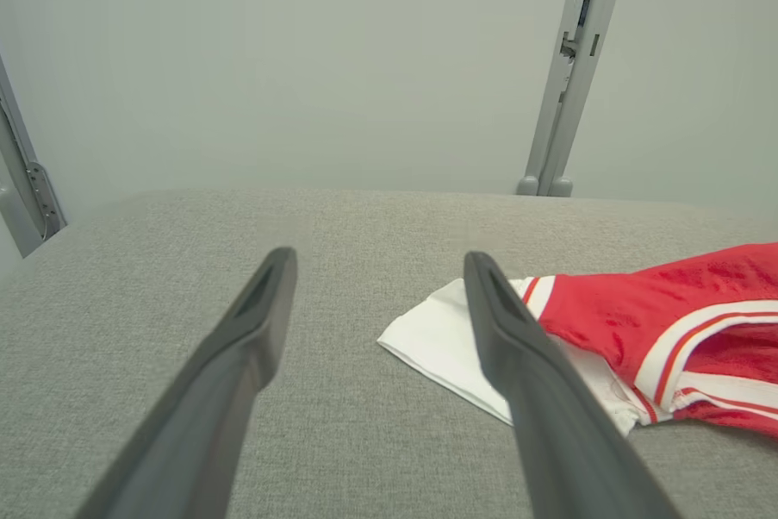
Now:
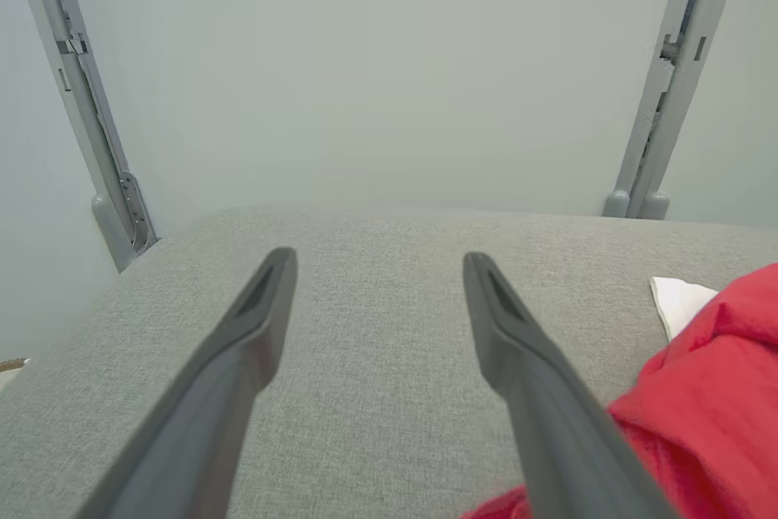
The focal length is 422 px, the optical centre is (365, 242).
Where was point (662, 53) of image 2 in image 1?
[561, 49]
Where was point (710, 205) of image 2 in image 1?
[608, 188]
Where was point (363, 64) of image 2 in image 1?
[285, 51]
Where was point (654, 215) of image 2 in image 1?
[560, 199]
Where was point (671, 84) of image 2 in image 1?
[571, 77]
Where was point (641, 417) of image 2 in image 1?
hidden
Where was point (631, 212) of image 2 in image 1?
[540, 196]
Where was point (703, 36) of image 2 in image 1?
[597, 34]
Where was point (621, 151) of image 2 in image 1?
[529, 139]
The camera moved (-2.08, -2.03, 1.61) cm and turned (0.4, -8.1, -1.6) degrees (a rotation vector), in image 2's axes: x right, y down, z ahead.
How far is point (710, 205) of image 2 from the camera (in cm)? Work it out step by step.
In image 1: (608, 188)
Lens distortion: too large to triangulate
Depth by eye ≈ 74.3 cm
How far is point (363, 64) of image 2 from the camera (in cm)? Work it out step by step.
In image 1: (285, 51)
Lens distortion: small
Corrected for the turn = (285, 51) rotated by (-0.4, 8.1, 1.6) degrees = (351, 56)
Disparity in x = 351 - 363 = -12 px
Pixels from centre = 351 - 365 = -14 px
Depth = (focal length · move right - pixels from centre · move ahead) / disparity = (422 · (-2.08) - (-14) · 1.61) / (-12) = (-877.76 - (-22.54)) / (-12) = -855.22 / (-12) = 71.3 cm
